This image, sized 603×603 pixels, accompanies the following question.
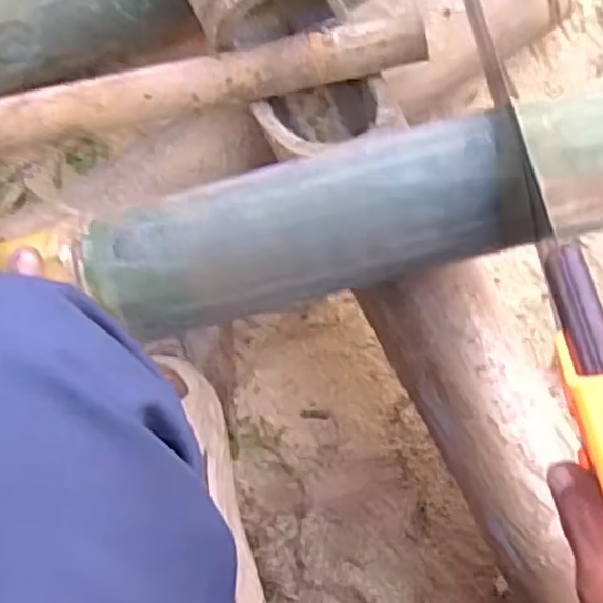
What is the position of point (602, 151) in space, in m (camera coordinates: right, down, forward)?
(0.160, -0.079, 0.400)

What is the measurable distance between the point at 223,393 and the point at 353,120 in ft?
0.794

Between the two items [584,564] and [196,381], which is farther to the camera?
[196,381]

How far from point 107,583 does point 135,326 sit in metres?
0.246

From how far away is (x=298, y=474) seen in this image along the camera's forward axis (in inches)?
24.50

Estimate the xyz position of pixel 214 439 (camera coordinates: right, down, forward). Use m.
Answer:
(-0.071, 0.115, 0.623)

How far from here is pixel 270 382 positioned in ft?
2.069

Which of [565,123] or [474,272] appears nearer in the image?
[565,123]

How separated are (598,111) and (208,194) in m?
0.218

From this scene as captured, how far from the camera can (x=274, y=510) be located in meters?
0.624

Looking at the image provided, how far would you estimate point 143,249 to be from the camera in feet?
1.473

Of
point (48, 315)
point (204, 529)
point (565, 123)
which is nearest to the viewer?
point (48, 315)

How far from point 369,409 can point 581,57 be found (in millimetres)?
350

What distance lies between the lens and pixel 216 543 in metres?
0.290

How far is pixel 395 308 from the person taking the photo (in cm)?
50.8

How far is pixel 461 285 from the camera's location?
494mm

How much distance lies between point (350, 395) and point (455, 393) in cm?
14.6

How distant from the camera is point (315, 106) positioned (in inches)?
22.61

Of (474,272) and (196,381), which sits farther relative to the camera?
(196,381)

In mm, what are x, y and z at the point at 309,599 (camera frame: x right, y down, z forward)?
(6, 252, 612)

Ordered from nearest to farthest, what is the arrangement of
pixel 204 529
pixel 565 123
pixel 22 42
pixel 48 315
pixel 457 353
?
pixel 48 315
pixel 204 529
pixel 565 123
pixel 457 353
pixel 22 42

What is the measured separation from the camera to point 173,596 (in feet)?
0.847

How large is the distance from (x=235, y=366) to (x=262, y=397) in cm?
3.4
